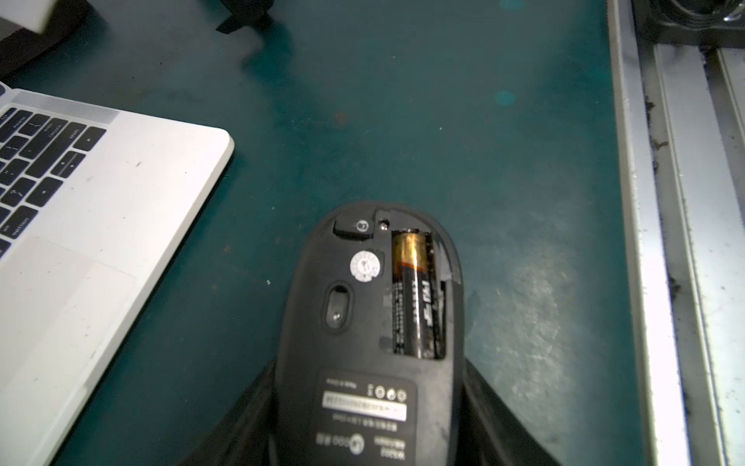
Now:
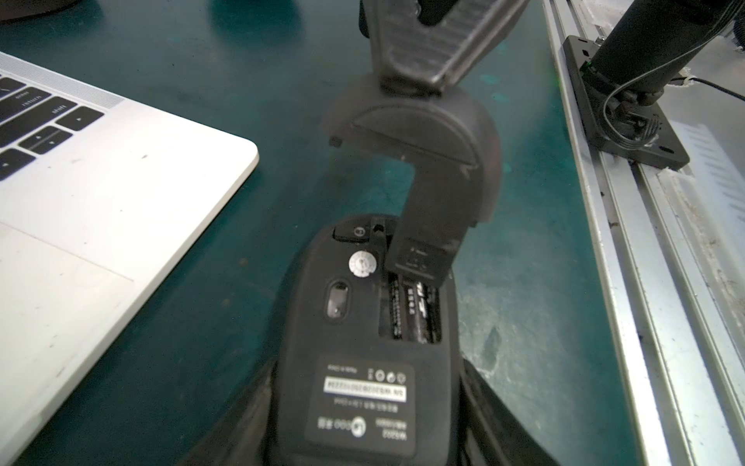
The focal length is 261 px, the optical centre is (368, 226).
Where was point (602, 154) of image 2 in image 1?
[658, 48]
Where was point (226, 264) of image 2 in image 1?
[211, 253]
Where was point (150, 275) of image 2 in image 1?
[149, 271]
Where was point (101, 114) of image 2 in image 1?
[104, 131]
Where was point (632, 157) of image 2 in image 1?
[708, 41]
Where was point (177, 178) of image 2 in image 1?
[165, 179]
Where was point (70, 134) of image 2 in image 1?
[84, 155]
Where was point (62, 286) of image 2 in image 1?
[89, 286]
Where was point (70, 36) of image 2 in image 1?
[79, 60]
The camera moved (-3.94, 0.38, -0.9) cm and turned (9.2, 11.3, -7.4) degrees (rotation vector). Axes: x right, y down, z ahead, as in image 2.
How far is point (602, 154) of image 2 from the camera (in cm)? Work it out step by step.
In image 1: (658, 48)
Lens distortion: small, but non-square pixels can throw off triangulation
Depth ≈ 20.5 cm
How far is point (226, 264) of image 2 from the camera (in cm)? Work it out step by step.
In image 1: (211, 253)
Lens distortion: small
With the camera's turn undone = (211, 253) rotated by (-9.2, -11.3, 7.4) degrees = (119, 276)
Disparity in x = 119 − 226 = -107 px
Pixels from centre = 119 − 368 = -249 px
Depth = (focal length × move right − pixels from centre × move ahead) / disparity = (261 × (-3.94) − (-249) × (-0.9)) / (-107) = (-1028.34 − 224.1) / (-107) = -1252.44 / (-107) = 11.7 cm
